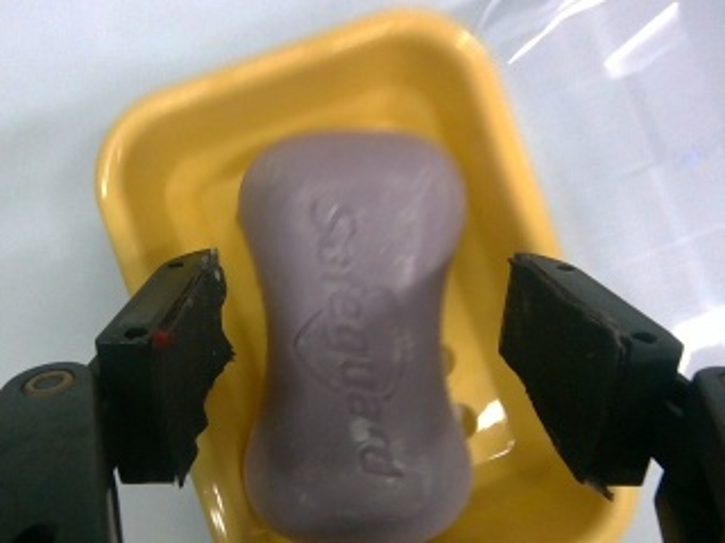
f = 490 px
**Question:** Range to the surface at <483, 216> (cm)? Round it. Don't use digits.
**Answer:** Fourteen centimetres

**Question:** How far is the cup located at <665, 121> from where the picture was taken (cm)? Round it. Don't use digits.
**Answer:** Not in view

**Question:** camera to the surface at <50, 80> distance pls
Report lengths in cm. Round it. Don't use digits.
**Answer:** Fourteen centimetres

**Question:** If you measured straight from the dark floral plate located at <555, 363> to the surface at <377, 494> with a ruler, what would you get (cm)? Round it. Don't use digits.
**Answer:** Not in frame

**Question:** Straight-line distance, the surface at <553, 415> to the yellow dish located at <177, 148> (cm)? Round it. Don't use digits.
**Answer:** Eleven centimetres

